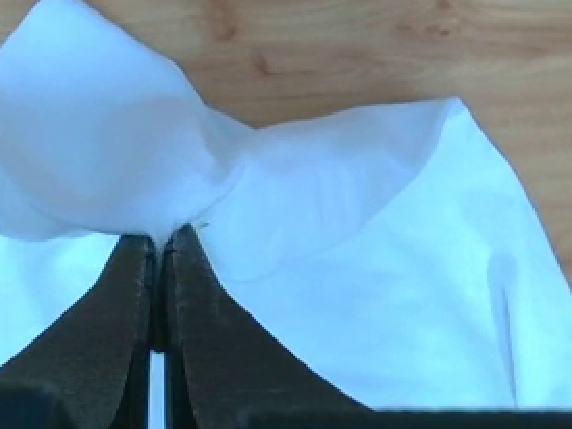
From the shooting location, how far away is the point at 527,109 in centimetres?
34.7

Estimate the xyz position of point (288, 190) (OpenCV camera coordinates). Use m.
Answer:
(0.000, -0.010, 0.324)

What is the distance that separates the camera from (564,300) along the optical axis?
0.355 m

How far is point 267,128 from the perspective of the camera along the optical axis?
329mm

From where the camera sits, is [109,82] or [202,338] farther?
[109,82]

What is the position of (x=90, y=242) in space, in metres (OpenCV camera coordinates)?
(-0.080, 0.012, 0.326)

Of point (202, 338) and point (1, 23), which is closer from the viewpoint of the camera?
point (202, 338)

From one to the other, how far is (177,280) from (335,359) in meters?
0.237

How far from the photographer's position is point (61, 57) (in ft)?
1.025

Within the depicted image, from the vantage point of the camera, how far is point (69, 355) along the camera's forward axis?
0.282ft

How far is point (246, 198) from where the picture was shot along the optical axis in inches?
12.58

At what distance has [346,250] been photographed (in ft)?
1.108

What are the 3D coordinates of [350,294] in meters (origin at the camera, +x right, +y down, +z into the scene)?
(0.025, 0.032, 0.340)

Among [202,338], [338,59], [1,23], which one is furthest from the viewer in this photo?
[338,59]

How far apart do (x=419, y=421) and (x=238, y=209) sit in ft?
0.939

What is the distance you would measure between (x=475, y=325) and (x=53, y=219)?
6.97 inches

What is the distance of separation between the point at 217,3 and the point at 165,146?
0.063m

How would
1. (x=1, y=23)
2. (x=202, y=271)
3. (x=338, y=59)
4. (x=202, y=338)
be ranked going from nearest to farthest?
1. (x=202, y=338)
2. (x=202, y=271)
3. (x=1, y=23)
4. (x=338, y=59)

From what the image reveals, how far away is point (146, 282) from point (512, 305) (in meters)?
0.264

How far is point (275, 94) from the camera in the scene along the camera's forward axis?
0.330 metres

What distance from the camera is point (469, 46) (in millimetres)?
340

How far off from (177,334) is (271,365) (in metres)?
0.013
